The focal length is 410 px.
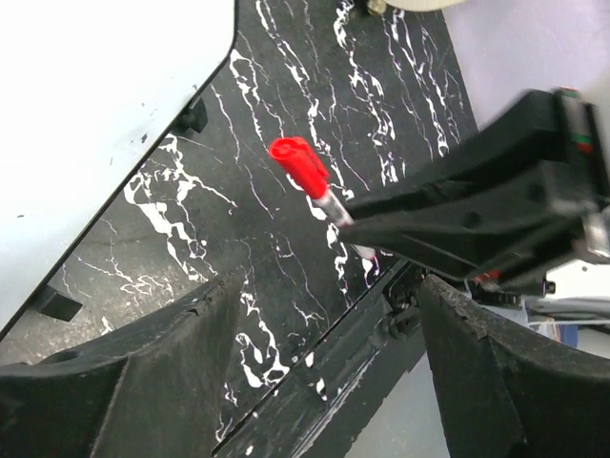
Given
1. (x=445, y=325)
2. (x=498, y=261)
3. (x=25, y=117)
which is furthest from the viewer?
(x=498, y=261)

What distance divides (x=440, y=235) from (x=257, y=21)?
0.28 m

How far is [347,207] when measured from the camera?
0.790 feet

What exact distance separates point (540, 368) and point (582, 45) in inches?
25.17

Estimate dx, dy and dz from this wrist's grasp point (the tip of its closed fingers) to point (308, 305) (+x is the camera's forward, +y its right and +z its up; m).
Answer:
(0.255, -0.005, -0.056)

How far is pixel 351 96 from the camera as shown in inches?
18.13

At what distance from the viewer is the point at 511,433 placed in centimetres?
6.9

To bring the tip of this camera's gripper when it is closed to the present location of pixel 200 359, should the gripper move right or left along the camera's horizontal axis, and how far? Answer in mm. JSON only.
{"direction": "left", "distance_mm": 35}

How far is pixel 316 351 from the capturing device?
40.8cm

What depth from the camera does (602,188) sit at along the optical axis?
154 millimetres

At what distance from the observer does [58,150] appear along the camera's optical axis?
200 mm

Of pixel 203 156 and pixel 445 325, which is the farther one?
pixel 203 156

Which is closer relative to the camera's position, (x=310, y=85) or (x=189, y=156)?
(x=189, y=156)

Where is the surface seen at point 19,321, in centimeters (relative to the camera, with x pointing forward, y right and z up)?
(25.7, -17.1, -5.5)

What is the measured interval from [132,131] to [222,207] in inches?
4.37

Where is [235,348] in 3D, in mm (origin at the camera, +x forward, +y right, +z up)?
(350, -57, -101)

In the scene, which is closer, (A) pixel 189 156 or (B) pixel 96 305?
(B) pixel 96 305

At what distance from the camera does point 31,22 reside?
15.3 centimetres

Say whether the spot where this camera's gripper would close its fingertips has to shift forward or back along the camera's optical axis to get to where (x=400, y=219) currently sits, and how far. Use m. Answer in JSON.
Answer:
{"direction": "forward", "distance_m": 0.064}

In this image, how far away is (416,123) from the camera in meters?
0.54

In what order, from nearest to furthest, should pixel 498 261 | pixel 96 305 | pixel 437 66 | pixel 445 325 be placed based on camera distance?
pixel 445 325 → pixel 498 261 → pixel 96 305 → pixel 437 66

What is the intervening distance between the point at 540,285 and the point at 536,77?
0.36 metres

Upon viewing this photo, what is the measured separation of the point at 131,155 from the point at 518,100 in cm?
22.2

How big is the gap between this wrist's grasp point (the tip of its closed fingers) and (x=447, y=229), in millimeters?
78

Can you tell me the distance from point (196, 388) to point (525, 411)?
0.07m

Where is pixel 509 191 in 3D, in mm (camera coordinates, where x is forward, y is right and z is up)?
(170, 88, 16)

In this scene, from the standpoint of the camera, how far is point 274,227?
38.2cm
